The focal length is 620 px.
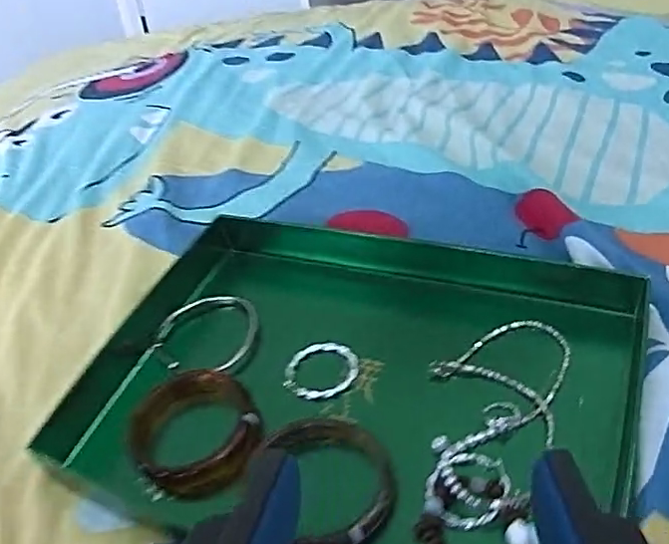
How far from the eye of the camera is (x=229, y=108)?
2.271 ft

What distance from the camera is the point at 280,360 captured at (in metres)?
0.36

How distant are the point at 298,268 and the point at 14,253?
0.29 meters

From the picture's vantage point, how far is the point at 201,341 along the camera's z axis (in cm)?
38.6

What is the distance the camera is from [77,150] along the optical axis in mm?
687

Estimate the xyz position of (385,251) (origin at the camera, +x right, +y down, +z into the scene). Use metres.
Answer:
(0.033, -0.013, 0.394)

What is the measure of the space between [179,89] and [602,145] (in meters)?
0.54

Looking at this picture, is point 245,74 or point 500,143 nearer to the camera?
point 500,143

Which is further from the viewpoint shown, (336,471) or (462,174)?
(462,174)

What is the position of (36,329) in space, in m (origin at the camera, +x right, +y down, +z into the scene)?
(-0.230, 0.041, 0.428)

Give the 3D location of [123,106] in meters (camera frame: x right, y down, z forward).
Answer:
(-0.293, -0.226, 0.782)

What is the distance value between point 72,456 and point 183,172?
0.32 meters

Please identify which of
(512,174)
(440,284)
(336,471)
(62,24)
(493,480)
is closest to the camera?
(493,480)

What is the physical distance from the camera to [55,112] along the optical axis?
0.85 m

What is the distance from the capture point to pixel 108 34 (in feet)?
7.72

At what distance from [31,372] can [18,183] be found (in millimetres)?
341

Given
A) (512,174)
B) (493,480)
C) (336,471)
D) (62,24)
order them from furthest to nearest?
1. (62,24)
2. (512,174)
3. (336,471)
4. (493,480)

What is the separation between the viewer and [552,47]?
2.310ft

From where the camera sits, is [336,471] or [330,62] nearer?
[336,471]

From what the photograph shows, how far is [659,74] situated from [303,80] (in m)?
0.42

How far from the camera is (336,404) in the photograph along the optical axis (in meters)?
0.33

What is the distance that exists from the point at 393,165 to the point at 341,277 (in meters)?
0.14

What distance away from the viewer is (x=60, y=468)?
0.937 ft
